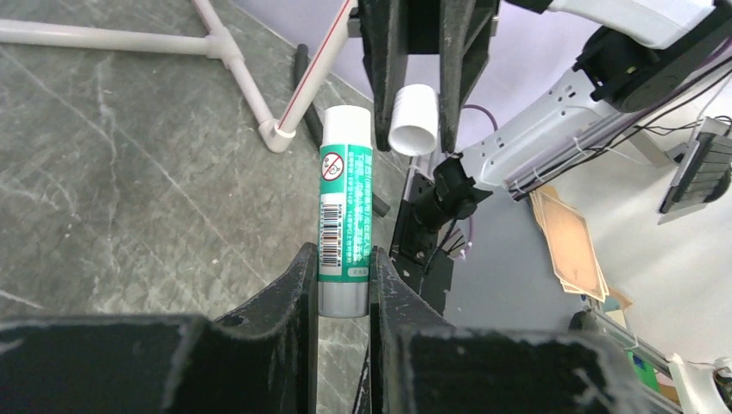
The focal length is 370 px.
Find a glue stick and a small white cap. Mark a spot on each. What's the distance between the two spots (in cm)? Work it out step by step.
Glue stick: at (343, 241), depth ≈ 12.5 cm
Small white cap: at (415, 118), depth ≈ 13.9 cm
Offset in the image plane ≈ 5.1 cm
Depth offset = 13.9 - 12.5 = 1.4 cm
Distance = sqrt(offset in the image plane^2 + depth offset^2) = sqrt(5.1^2 + 1.4^2) = 5.3 cm
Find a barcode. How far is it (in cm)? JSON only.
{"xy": [331, 210], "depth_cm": 12.7}
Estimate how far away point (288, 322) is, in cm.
7.3
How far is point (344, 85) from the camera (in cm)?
77.1
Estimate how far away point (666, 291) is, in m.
1.347
